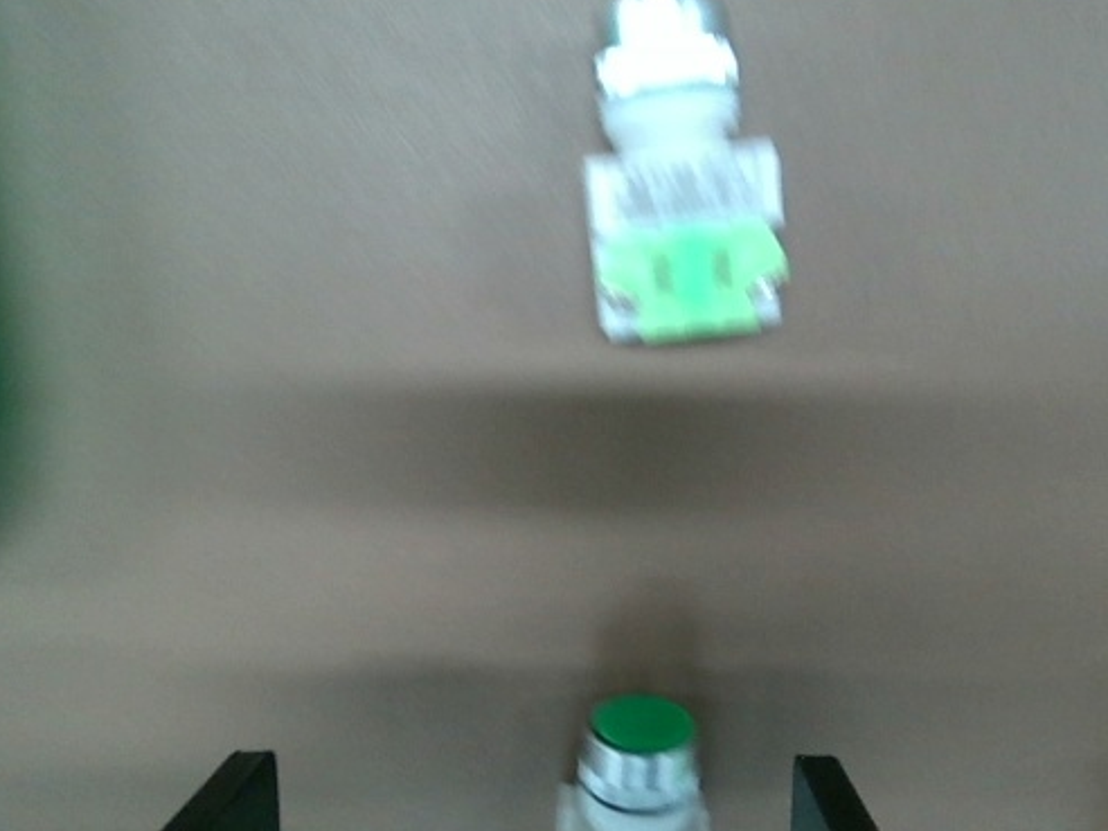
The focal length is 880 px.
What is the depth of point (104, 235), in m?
0.19
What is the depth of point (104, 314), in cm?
19.4
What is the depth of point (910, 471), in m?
0.21
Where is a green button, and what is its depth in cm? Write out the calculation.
Location: (638, 721)
Endpoints: (591, 724), (694, 724)
Apparent span = 694 − 591 = 103 px
True span ≈ 2.5 cm
Distance = focal length × true span ÷ apparent span = 880 × 2.5 ÷ 103 = 21.4 cm
